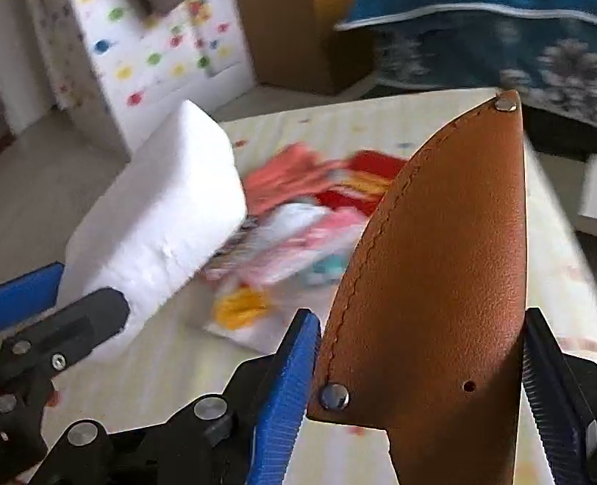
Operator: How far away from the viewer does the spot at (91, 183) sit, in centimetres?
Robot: 156.1
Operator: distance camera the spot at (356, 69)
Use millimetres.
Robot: 1524
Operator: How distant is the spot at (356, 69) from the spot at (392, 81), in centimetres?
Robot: 91.8
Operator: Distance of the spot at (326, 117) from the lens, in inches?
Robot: 19.6
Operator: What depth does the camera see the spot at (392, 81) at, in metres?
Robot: 0.680
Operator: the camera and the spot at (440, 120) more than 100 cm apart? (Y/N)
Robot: N
